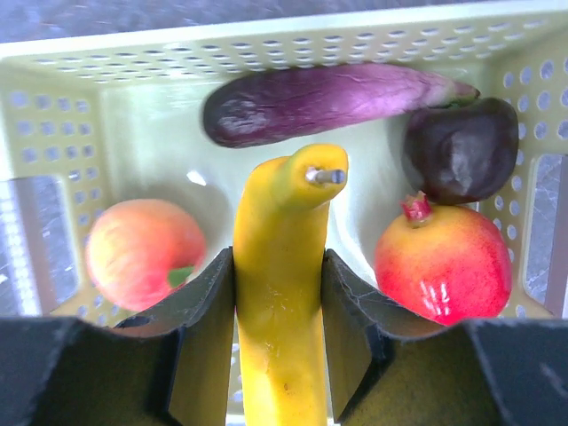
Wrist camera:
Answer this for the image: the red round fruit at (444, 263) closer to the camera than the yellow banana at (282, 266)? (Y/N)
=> N
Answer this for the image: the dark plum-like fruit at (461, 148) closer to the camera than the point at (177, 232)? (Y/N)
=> Y
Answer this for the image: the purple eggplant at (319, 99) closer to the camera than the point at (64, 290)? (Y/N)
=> Y
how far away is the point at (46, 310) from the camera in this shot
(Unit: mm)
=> roughly 201 mm
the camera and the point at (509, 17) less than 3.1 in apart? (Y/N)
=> N
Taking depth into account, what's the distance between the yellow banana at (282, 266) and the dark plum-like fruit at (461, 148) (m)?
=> roughly 0.123 m
